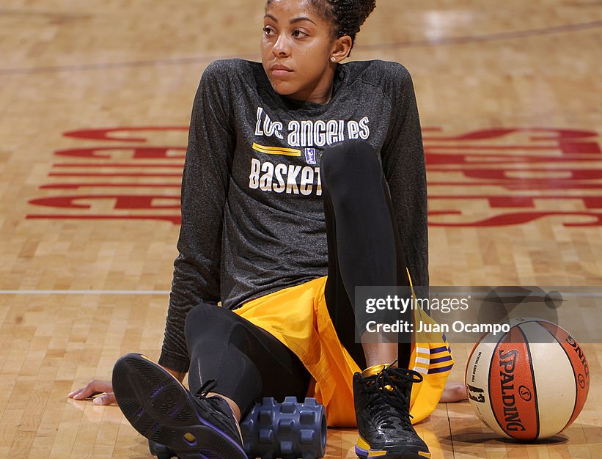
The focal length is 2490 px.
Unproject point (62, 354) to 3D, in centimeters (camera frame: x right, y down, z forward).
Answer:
(-66, 35, 690)

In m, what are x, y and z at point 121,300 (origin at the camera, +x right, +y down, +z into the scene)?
(-0.57, 0.23, 7.92)

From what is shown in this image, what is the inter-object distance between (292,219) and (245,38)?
11.5 meters

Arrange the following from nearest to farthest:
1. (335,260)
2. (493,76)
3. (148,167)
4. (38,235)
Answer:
(335,260) → (38,235) → (148,167) → (493,76)

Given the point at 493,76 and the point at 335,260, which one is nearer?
the point at 335,260

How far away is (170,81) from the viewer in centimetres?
1472

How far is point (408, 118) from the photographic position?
582 cm

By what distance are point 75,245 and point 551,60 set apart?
7.24 m

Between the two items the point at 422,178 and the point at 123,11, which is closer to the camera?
the point at 422,178

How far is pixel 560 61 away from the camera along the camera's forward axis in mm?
15782

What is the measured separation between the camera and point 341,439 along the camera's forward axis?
5519mm

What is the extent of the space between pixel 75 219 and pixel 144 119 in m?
3.26

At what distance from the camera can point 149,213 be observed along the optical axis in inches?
394

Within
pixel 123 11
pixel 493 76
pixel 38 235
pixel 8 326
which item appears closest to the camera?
pixel 8 326

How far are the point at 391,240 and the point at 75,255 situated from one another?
13.2 ft

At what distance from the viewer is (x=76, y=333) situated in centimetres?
729

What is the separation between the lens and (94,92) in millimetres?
14144

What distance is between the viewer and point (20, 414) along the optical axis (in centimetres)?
597

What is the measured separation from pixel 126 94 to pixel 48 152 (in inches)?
94.6

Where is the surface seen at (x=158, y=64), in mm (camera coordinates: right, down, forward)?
(-893, -1038, 15630)

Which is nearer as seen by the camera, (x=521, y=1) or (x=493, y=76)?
(x=493, y=76)

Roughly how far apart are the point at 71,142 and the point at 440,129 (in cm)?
194

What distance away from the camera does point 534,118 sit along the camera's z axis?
1314 cm
